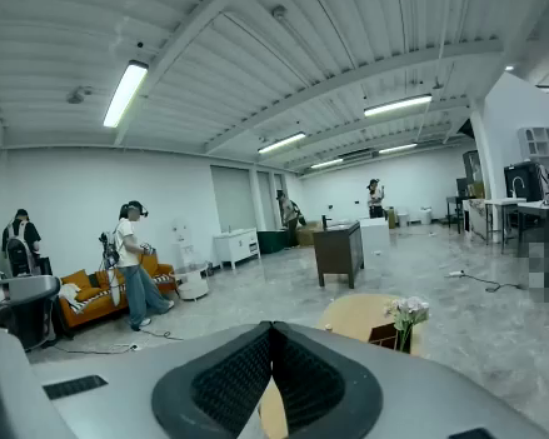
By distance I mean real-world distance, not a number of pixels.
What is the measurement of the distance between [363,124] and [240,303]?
446.8 centimetres

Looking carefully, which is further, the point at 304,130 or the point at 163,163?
the point at 304,130

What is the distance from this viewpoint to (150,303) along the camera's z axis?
85.60 inches

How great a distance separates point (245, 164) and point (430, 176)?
5.79 metres

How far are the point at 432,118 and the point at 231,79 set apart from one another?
15.463ft

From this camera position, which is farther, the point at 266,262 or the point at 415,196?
the point at 415,196

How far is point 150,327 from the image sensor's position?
1848 millimetres

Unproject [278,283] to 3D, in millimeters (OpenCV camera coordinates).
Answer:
(61, 1007, 2876)

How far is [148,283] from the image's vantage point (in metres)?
2.18

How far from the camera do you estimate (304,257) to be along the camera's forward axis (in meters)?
4.25

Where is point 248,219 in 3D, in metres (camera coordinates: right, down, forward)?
(-0.799, -0.002, 5.713)

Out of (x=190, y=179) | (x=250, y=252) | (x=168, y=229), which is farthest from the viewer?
(x=250, y=252)

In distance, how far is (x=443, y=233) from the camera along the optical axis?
3.84 meters

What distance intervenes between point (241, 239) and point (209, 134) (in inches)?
96.99

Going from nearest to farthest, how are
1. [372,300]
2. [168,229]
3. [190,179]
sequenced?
[372,300] < [168,229] < [190,179]

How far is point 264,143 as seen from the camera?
479.1 cm

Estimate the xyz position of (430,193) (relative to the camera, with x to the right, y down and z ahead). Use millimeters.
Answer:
(4851, -872, 4900)

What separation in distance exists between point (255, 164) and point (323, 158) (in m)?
2.17

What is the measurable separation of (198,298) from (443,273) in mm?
3498

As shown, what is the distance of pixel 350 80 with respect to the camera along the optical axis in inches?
88.28

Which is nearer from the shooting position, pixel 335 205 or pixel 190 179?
pixel 190 179

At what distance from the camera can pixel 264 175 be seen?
6321 mm

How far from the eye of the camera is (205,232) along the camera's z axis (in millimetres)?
4204
